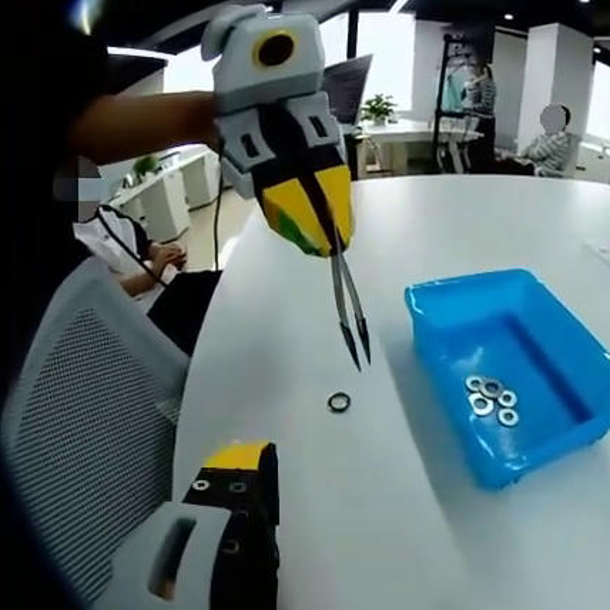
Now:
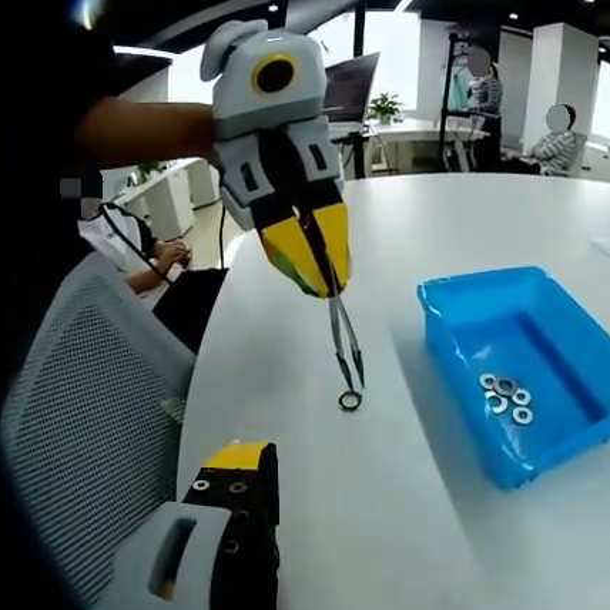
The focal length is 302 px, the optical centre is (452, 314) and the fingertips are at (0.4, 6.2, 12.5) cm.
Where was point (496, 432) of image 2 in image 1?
[481, 434]
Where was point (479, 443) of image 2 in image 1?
[464, 445]
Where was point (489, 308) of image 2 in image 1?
[477, 311]
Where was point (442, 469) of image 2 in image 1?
[429, 470]
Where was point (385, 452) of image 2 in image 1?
[374, 453]
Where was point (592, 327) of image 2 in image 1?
[578, 329]
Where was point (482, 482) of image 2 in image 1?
[468, 483]
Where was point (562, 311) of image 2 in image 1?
[549, 313]
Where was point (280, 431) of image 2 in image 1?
[274, 433]
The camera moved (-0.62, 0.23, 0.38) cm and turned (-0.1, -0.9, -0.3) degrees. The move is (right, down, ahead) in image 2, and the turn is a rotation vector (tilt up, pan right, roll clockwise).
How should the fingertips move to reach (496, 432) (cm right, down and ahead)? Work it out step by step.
Match in image 1: (481, 434)
Lens distortion: too large to triangulate
Depth: about 14.8 cm
Right of the camera: about 2.3 cm
Down from the camera: about 6.2 cm
Offset = (right, down, depth) - fingertips = (2.3, 6.2, 14.8) - (0.4, 6.2, 12.5) = (1.9, 0.0, 2.3) cm
Would closing now pinch that exact spot? no
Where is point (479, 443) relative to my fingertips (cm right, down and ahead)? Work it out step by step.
Match in image 1: (464, 445)
Lens distortion: small
Corrected for the turn = (464, 445) rotated by (0.1, 0.9, 0.3) degrees = (468, 445)
Disparity in x = 468 - 479 = -11 px
Pixels from centre = 468 - 452 = 16 px
Depth = (focal length * move right - pixels from centre * move ahead) / disparity = (302 * (-0.62) - 16 * 0.38) / (-11) = (-187.24 - 6.08) / (-11) = -193.32 / (-11) = 17.6 cm
Right of the camera: about 1.7 cm
Down from the camera: about 8.1 cm
Offset = (right, down, depth) - fingertips = (1.7, 8.1, 17.6) - (0.4, 6.2, 12.5) = (1.3, 1.9, 5.1) cm
Would closing now pinch that exact spot? no
